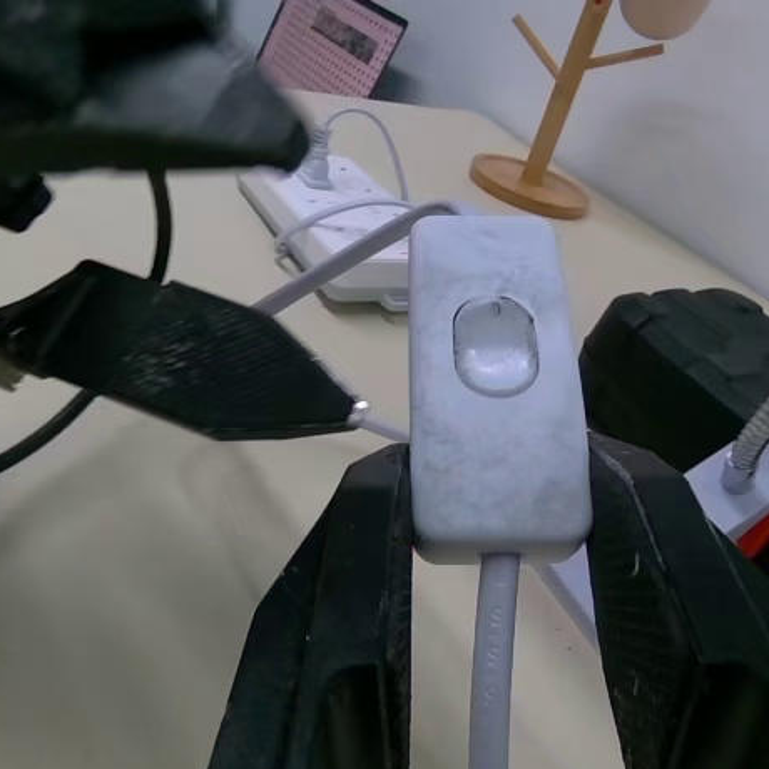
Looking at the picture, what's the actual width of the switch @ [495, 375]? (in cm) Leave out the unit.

1.2

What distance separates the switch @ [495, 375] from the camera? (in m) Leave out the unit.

0.093

